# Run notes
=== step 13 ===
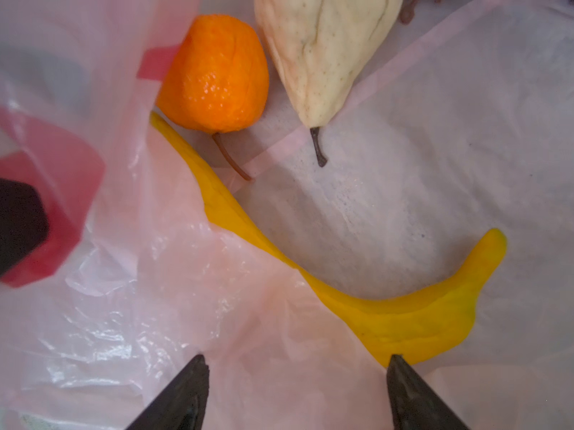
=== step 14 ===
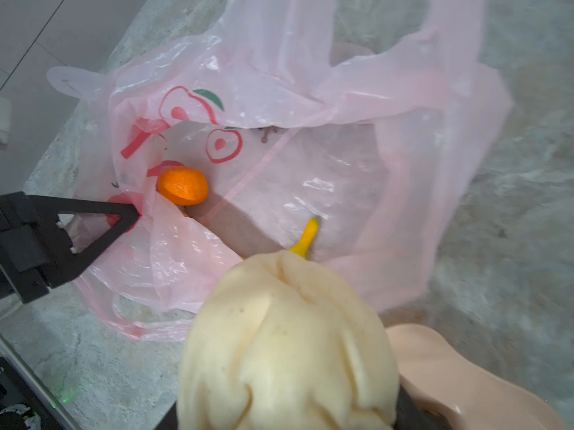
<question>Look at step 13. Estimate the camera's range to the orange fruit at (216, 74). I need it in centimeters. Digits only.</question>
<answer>11.2</answer>
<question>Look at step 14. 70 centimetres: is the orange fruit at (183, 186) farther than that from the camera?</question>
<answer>no</answer>
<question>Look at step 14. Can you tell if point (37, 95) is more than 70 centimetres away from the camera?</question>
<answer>no</answer>
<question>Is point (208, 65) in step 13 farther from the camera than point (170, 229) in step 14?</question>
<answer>no</answer>
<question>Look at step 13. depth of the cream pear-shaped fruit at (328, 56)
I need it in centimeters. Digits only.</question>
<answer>11.5</answer>
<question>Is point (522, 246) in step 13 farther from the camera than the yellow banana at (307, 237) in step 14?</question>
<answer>no</answer>
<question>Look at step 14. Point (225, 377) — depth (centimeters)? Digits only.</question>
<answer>6.1</answer>
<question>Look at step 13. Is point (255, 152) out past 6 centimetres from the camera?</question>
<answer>yes</answer>
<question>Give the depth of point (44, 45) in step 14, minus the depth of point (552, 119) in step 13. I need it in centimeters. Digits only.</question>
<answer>27.6</answer>
